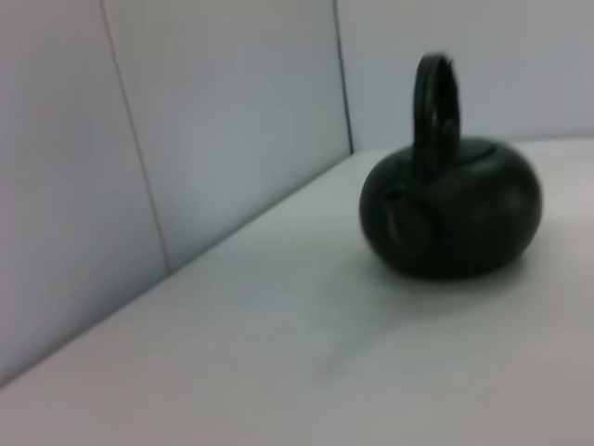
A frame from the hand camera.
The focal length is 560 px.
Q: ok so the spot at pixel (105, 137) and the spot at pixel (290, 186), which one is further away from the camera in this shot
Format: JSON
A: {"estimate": "spot at pixel (290, 186)"}
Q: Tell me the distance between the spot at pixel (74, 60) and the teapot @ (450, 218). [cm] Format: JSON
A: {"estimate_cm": 30.9}
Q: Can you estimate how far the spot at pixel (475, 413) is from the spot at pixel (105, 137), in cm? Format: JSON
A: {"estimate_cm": 35.2}
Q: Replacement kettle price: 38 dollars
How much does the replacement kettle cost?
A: The replacement kettle costs 38 dollars.
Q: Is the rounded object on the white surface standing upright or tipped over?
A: It is standing upright.
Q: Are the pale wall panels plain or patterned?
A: The wall panels are plain, with thin seams between them.
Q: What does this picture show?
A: A blurry black kettle or teapot with a tall looped handle sits on a white surface beside pale panelled walls.
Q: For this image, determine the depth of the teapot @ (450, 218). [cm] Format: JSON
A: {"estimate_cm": 38.0}
